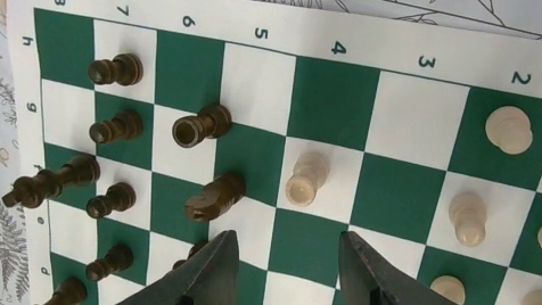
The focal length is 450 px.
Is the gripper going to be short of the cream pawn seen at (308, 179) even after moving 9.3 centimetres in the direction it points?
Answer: no
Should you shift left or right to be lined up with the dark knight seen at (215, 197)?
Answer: Easy: left.
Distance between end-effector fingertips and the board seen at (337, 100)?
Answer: Estimated at 8.0 centimetres.
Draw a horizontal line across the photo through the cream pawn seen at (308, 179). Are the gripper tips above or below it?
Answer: The gripper tips appear below the cream pawn seen at (308, 179) in the photo.
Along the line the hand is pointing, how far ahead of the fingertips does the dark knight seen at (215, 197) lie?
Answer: 4.6 centimetres in the pointing direction.
